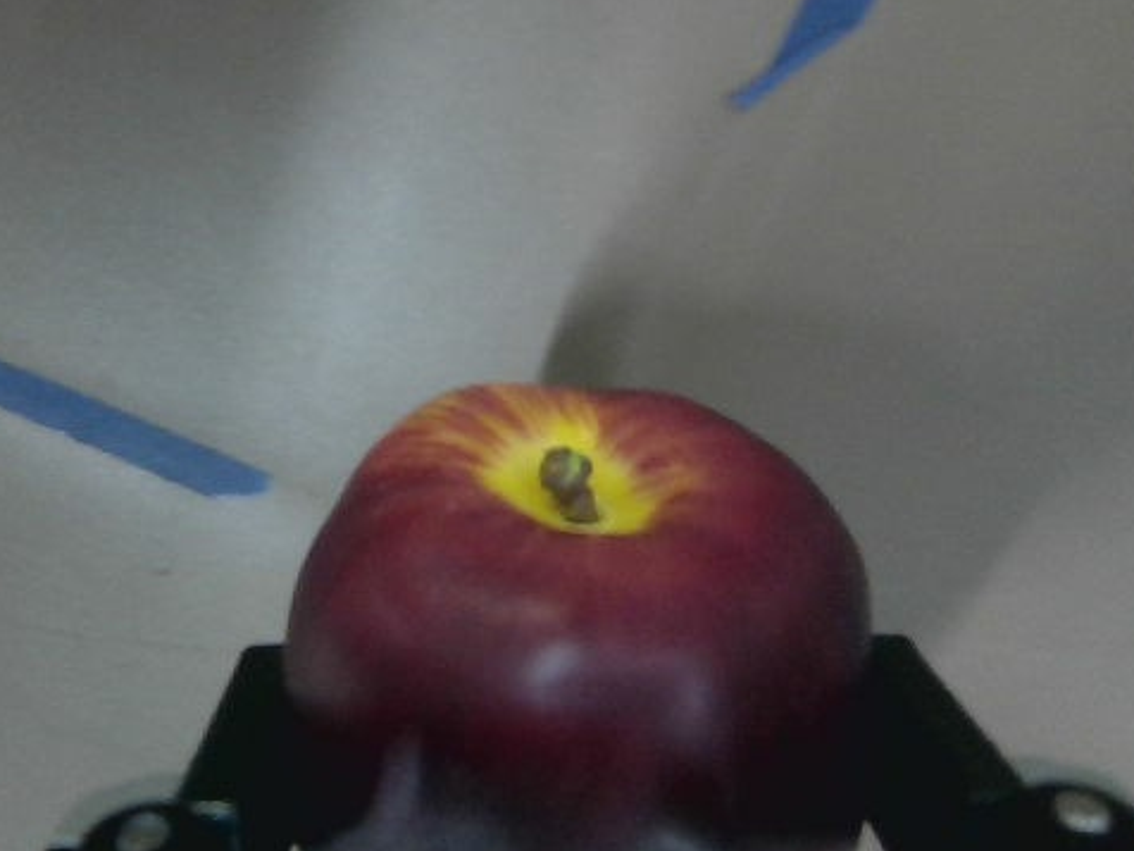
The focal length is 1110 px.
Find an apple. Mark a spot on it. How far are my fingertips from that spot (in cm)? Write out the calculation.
Where the fingertips would meet: at (569, 685), depth ≈ 16.0 cm
Apple: at (587, 597), depth ≈ 12.2 cm
Ahead = object depth − fingertip depth = 12.2 − 16.0 = -3.8 cm
Right of the fingertips ≈ -0.1 cm
Down from the fingertips ≈ -2.3 cm
Total distance = √(ahead² + right² + down²) = √((-3.8)² + (-0.1)² + (-2.3)²) = 4.4 cm
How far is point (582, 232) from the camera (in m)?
0.185
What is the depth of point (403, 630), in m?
0.125
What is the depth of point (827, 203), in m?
0.178
